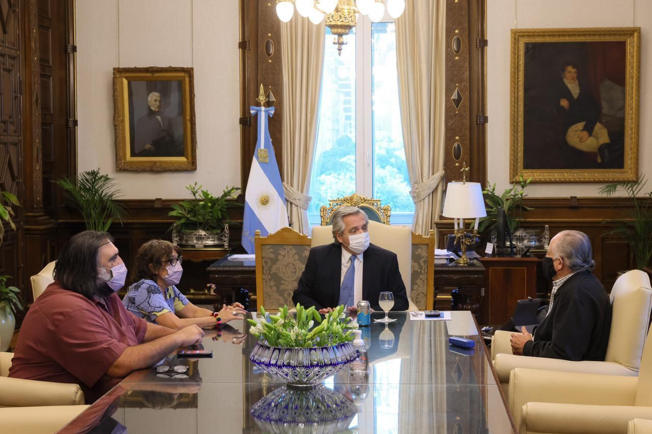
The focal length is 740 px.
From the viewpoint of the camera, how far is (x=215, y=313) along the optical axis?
393 centimetres

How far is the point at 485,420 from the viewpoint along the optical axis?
2301mm

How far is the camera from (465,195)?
6117mm

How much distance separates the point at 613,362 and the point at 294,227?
504 cm

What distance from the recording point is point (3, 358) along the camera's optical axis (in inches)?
136

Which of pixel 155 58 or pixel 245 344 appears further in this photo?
pixel 155 58

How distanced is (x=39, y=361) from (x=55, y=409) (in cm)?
37

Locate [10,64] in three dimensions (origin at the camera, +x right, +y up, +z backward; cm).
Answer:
(-303, 147, -710)

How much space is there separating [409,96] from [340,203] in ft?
6.48

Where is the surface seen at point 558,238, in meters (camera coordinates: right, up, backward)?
(1.15, -0.11, -3.68)

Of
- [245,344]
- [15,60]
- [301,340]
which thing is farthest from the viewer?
[15,60]

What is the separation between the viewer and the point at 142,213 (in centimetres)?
826

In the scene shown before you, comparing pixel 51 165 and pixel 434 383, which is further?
pixel 51 165

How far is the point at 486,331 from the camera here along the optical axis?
187 inches

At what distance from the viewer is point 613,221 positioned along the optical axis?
25.7 feet

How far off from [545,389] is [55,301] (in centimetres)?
204

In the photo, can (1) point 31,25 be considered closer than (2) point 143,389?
No

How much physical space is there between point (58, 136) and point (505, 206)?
4.90 metres

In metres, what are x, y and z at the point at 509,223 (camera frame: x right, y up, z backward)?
(1.88, -0.07, -7.61)

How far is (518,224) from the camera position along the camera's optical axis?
787cm

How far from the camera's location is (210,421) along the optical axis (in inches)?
92.2

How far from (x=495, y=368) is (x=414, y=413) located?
125cm

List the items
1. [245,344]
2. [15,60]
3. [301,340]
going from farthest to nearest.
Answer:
[15,60]
[245,344]
[301,340]
